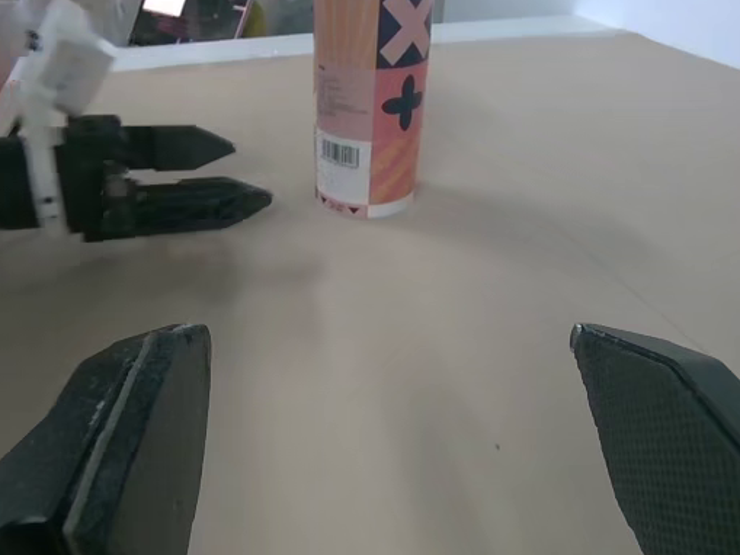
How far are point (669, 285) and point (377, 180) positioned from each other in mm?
166

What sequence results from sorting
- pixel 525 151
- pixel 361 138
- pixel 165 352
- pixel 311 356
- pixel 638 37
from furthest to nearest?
1. pixel 638 37
2. pixel 525 151
3. pixel 361 138
4. pixel 311 356
5. pixel 165 352

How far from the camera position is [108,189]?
286 mm

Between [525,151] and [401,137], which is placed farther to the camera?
[525,151]

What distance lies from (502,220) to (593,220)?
55 millimetres

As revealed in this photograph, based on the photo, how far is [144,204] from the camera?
29.4cm

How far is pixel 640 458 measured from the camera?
0.272 ft

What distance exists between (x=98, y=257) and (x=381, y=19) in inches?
7.79

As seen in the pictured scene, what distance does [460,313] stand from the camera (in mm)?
278

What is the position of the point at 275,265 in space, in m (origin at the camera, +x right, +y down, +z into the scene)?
(-0.051, -0.007, 0.309)

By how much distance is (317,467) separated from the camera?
0.203 metres

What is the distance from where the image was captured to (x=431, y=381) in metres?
0.240

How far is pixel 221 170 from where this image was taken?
40.0cm

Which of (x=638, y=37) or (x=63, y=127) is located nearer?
(x=63, y=127)

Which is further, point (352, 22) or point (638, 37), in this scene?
point (638, 37)

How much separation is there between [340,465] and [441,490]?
0.036m

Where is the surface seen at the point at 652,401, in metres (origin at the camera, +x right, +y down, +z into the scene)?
(0.038, 0.017, 0.080)

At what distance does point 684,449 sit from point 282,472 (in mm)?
154

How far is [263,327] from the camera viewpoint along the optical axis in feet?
0.875

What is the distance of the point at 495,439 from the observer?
0.705 ft

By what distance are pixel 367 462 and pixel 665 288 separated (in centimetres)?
18.4

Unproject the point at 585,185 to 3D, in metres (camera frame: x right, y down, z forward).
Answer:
(0.142, -0.061, 0.390)

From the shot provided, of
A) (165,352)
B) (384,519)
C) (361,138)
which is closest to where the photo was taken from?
(165,352)
